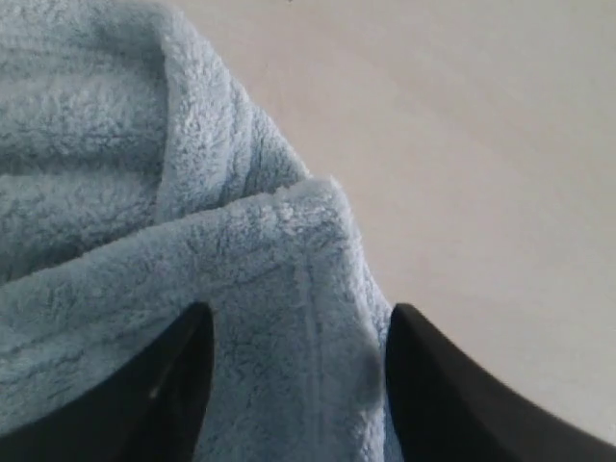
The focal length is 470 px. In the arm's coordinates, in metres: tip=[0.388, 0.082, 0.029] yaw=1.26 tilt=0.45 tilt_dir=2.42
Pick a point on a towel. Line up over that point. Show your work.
Towel: pixel (288, 288)
Spot straight below the gripper: (295, 327)
Gap right in the image ≈ -0.001 m
Gap up in the image ≈ 0.010 m
Image right, in the arm's axes = (cos(yaw), sin(yaw)) = (cos(1.26), sin(1.26)) = (0.306, 0.952)
Image up, in the arm's axes = (-sin(yaw), cos(yaw)) = (-0.952, 0.306)
Move = gap right * image right + gap up * image up = -0.001 * (0.306, 0.952) + 0.010 * (-0.952, 0.306) = (-0.010, 0.002) m
Goal = tip + move = (0.388, 0.082) + (-0.010, 0.002) = (0.378, 0.084) m
Length of the move = sqrt((-0.010)^2 + 0.002^2) = 0.010 m
Already lined up (within 0.02 m)? 0.010 < 0.02, so yes
